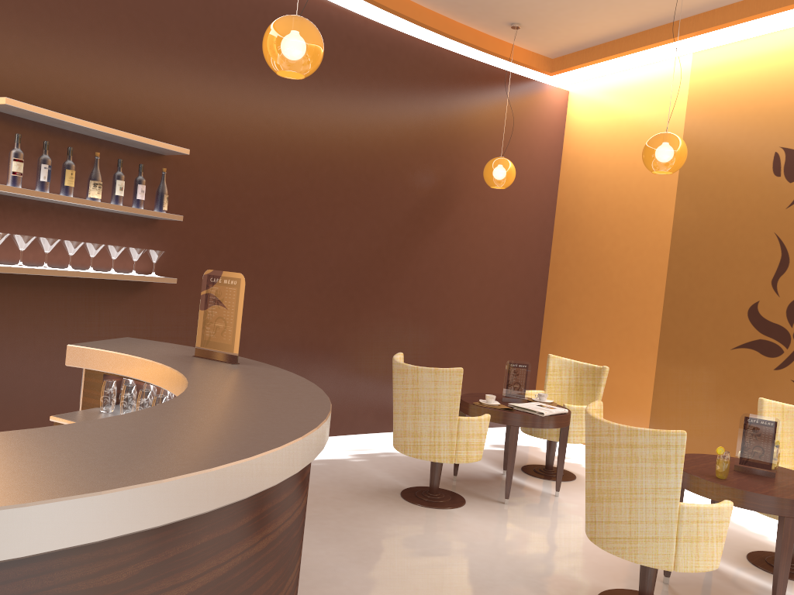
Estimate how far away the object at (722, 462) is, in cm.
370.9
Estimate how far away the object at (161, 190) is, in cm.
460.6
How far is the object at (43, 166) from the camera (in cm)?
388.3
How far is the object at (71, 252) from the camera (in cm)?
409.9
